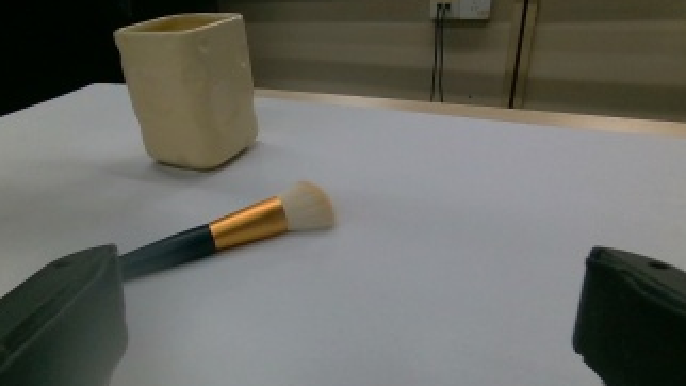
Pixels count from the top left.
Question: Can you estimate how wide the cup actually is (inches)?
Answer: 3.8 in

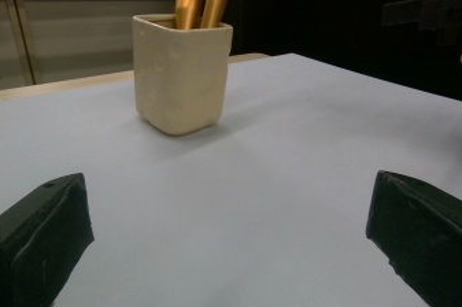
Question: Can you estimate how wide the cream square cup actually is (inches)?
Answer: 3.8 in

